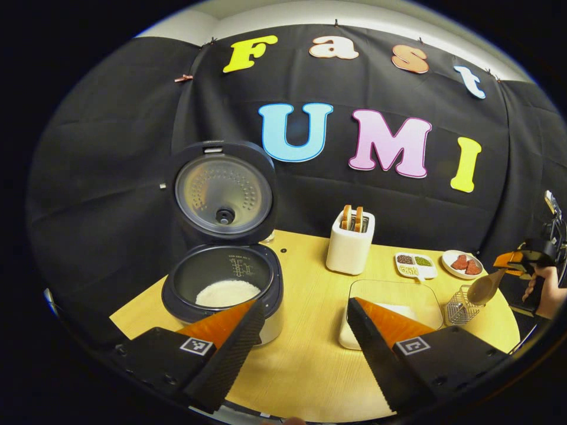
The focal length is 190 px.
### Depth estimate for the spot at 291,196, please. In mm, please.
It's 830 mm away.

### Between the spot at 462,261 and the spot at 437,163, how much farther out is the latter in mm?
by 101 mm

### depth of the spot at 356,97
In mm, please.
Roughly 623 mm from the viewpoint.

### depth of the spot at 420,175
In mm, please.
The spot at 420,175 sits about 624 mm away.

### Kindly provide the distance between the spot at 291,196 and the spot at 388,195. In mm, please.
Close to 426 mm.

